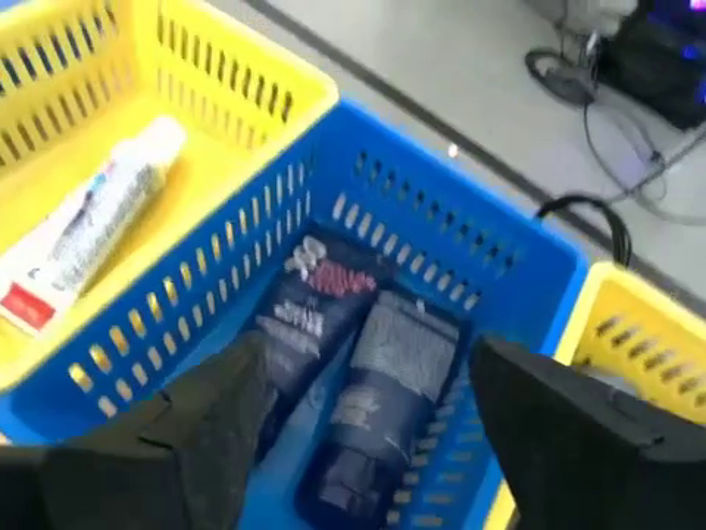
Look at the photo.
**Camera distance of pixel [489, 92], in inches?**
75.4

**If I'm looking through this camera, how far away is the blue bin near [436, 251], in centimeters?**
19.9

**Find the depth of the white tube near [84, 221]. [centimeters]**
17.3

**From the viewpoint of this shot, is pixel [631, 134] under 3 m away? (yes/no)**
Yes

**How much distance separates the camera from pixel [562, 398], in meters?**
0.075

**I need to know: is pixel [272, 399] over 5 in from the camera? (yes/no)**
Yes

